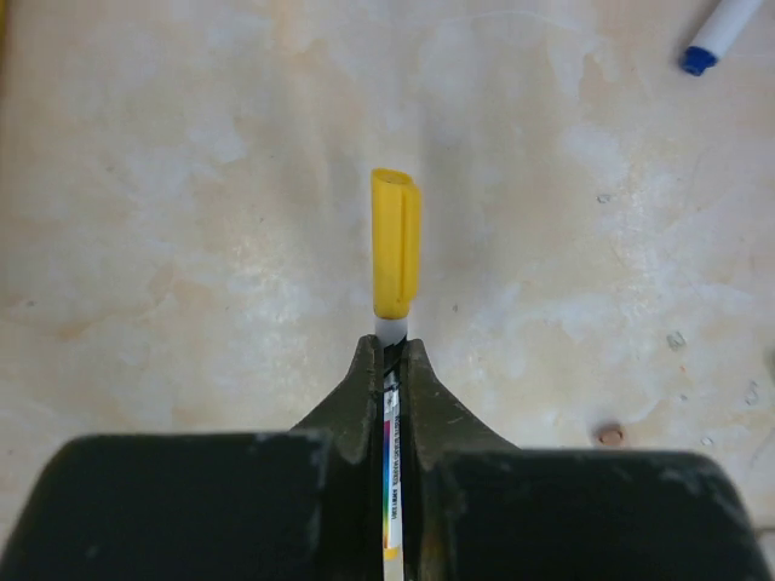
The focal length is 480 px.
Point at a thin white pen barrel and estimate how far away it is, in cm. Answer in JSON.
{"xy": [711, 30], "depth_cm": 13.8}
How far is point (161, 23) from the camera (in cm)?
15.4
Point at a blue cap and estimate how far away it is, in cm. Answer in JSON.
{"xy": [698, 59], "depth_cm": 14.1}
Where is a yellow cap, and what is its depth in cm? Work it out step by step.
Location: (394, 190)
Edge pixels: (395, 171), (395, 318)
Apparent size = 318 - 171 = 147 px
Real size ≈ 4.1 cm
Distance from the camera = focal length · real size / apparent size = 480 · 4.1 / 147 = 13.4 cm
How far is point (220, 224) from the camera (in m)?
0.17
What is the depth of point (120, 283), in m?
0.18
